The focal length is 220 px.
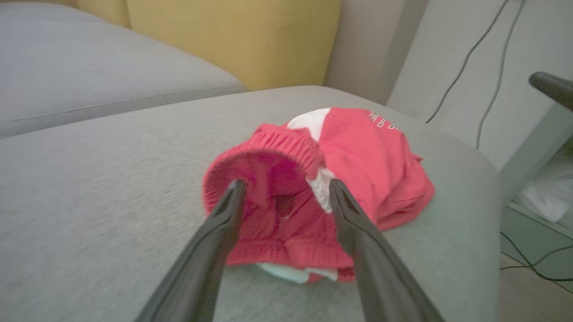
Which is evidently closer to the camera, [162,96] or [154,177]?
[154,177]

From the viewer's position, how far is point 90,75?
1.494 ft

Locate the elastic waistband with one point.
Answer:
(286, 138)

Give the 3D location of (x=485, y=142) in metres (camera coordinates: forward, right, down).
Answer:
(0.767, 0.718, -0.102)

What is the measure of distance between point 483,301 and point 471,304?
0.052 feet

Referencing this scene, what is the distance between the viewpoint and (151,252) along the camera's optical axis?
5.63 inches

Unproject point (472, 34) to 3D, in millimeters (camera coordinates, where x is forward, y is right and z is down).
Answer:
(698, 621, -459)

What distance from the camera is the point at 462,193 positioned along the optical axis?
29.4cm

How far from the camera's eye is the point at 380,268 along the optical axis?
6.4 cm

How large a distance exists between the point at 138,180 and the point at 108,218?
45mm

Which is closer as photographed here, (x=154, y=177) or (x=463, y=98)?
(x=154, y=177)

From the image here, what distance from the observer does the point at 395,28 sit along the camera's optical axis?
66.1 cm

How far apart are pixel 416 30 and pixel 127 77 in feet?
3.036

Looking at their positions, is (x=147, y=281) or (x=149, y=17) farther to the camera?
(x=149, y=17)

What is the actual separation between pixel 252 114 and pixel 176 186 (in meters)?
0.208

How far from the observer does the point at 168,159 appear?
0.736 ft

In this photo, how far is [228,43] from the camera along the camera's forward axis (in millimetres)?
716

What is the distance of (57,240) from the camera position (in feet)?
0.448
